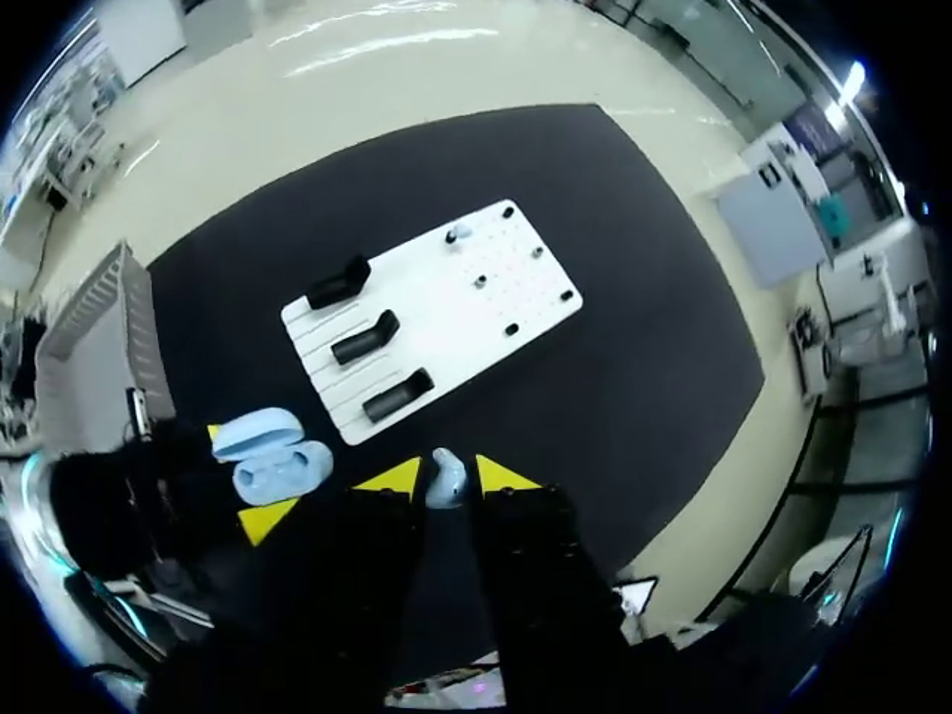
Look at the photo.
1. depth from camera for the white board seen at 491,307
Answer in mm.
325 millimeters
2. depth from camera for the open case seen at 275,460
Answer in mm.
118 millimeters
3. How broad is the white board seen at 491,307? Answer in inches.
6.3 inches
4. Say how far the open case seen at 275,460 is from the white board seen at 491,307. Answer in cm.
25.5 centimeters
